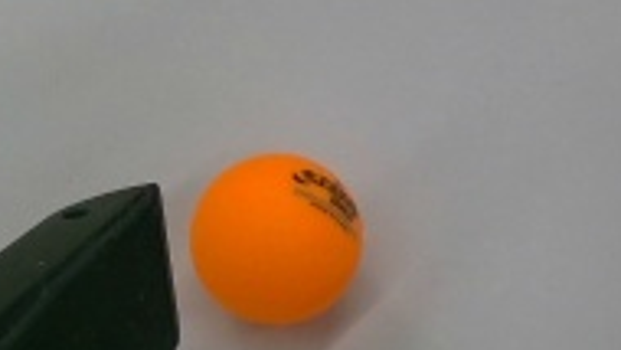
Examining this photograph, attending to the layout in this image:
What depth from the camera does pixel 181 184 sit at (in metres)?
0.204

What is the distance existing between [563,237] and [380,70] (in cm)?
7.8

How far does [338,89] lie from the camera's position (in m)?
0.222

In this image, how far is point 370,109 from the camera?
21.9 centimetres

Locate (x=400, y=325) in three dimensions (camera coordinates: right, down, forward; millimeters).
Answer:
(24, 40, 186)

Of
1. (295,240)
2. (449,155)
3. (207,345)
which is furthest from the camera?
(449,155)

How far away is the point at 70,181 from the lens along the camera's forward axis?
0.666ft

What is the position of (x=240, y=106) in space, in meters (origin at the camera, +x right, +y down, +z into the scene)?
(-0.019, -0.020, 0.217)

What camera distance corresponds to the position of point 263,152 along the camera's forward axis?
210 millimetres

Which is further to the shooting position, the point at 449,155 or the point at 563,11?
the point at 563,11

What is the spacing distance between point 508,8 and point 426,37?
3.5 cm

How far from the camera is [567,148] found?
0.713 ft

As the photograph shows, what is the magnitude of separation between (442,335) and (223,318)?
5.7cm

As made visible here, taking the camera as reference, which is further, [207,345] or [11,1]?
[11,1]

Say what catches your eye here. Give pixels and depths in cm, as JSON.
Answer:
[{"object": "orange ball", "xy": [279, 237], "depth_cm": 15.9}]

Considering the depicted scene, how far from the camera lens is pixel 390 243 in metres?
0.197

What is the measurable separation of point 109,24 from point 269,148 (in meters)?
0.064

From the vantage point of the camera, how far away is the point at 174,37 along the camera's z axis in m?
0.228
